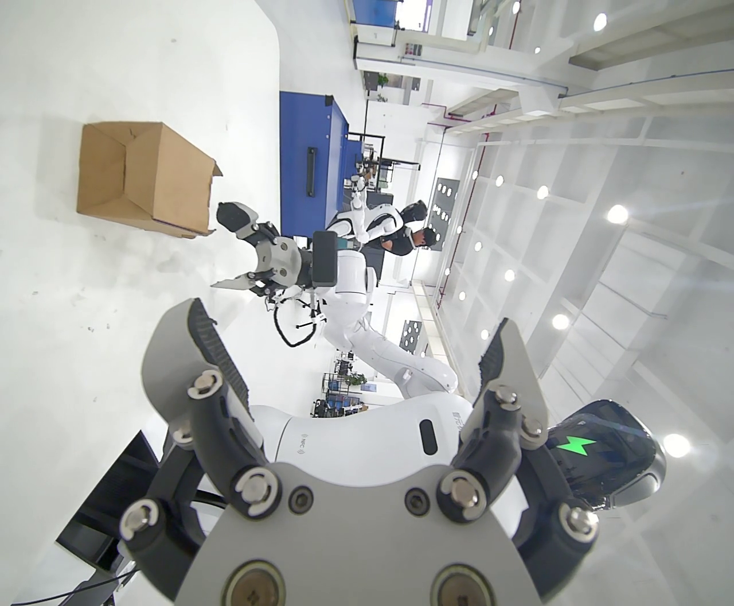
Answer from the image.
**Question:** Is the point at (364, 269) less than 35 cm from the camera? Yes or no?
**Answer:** no

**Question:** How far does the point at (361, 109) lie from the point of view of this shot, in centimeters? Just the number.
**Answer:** 665.3

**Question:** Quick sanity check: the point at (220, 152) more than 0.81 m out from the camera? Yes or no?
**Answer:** no

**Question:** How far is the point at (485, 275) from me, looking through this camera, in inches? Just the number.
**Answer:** 247.7

